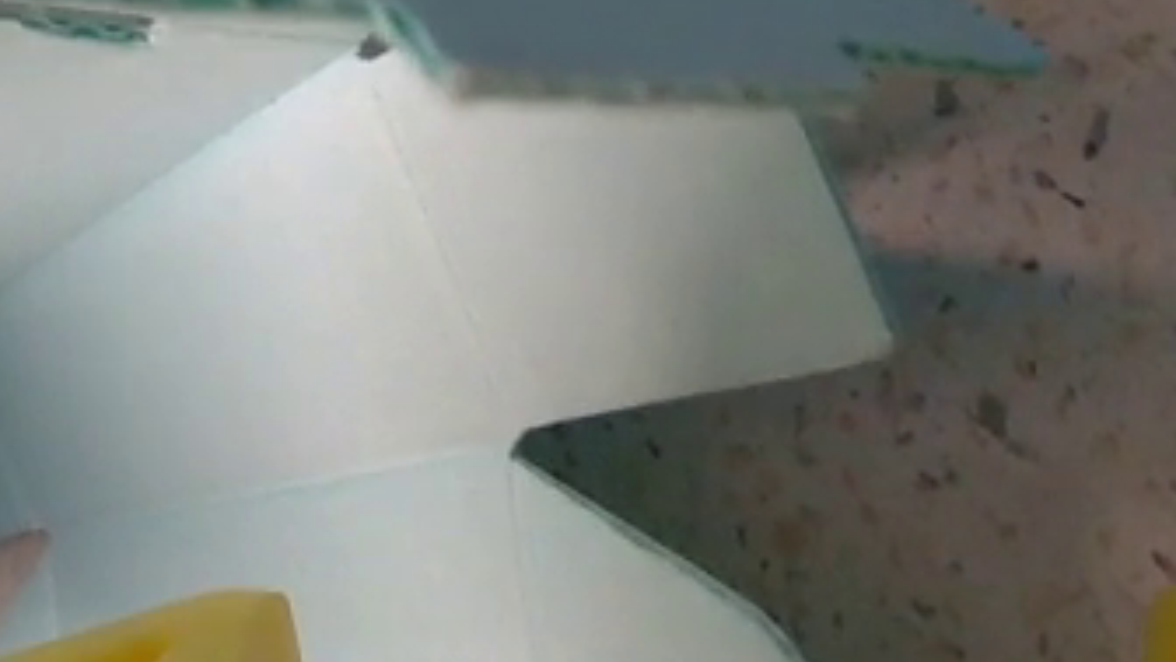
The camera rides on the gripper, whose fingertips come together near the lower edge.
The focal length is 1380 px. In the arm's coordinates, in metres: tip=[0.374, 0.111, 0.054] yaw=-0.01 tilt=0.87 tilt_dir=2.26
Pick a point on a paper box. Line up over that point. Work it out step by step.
Paper box: pixel (159, 274)
Spot straight below the gripper: (1006, 584)
Error right in the image: about -0.098 m
Error up in the image: about 0.032 m
Image right, in the arm's axes = (cos(yaw), sin(yaw)) = (cos(-0.01), sin(-0.01)) = (1.000, -0.010)
Image up, in the arm's axes = (-sin(yaw), cos(yaw)) = (0.010, 1.000)
Move = error right * image right + error up * image up = -0.098 * (1.000, -0.010) + 0.032 * (0.010, 1.000) = (-0.098, 0.033) m
New position = tip + move = (0.374, 0.111) + (-0.098, 0.033) = (0.276, 0.144) m
Length of the move = sqrt((-0.098)^2 + 0.033^2) = 0.103 m
Lined up before moving (within 0.02 m)? 0.103 >= 0.02, so no
